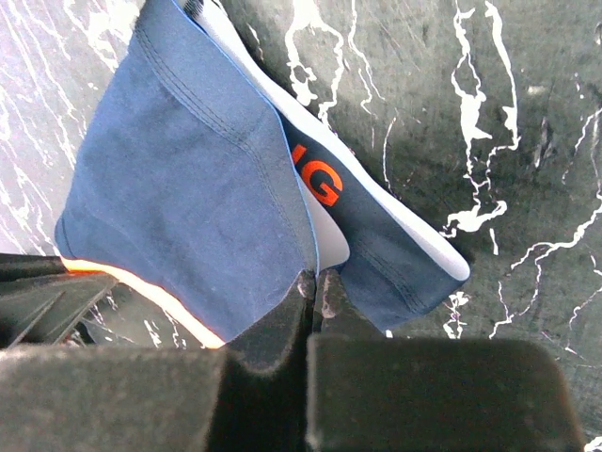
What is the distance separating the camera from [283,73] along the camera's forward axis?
16.2cm

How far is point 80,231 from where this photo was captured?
28.9cm

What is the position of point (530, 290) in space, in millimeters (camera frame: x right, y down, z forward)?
(89, 25, 150)

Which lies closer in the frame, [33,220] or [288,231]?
[288,231]

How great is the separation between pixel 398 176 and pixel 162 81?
0.366ft

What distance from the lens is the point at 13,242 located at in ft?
1.432

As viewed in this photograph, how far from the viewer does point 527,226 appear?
138 millimetres

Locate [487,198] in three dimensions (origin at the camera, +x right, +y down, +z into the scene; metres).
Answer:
(0.067, -0.010, 0.141)

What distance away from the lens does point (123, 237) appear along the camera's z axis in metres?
0.266

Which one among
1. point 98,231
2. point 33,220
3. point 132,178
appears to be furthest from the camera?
point 33,220

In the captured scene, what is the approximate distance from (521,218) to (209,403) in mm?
136

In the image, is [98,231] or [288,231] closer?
[288,231]

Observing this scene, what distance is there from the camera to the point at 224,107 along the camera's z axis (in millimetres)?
174

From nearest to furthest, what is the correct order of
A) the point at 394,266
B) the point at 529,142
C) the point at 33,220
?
1. the point at 529,142
2. the point at 394,266
3. the point at 33,220

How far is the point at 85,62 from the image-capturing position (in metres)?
0.225

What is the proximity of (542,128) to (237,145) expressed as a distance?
0.118 meters

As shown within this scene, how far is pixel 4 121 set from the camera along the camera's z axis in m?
0.309

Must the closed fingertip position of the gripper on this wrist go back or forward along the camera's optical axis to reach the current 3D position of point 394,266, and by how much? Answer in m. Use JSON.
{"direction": "forward", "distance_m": 0.020}

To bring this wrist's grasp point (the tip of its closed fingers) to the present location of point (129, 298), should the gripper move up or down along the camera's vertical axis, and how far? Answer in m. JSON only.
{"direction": "down", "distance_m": 0.042}

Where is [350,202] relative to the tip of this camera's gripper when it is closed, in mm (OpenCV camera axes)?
(14, -29, 17)

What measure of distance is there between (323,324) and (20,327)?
0.286 m

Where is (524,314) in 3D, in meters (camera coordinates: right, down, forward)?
(0.090, 0.036, 0.156)

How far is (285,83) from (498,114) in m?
0.081

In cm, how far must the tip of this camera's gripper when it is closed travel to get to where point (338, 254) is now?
2.8

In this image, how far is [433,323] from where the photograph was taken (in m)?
0.185

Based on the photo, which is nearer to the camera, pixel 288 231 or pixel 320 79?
pixel 320 79

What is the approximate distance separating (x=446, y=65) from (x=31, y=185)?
339mm
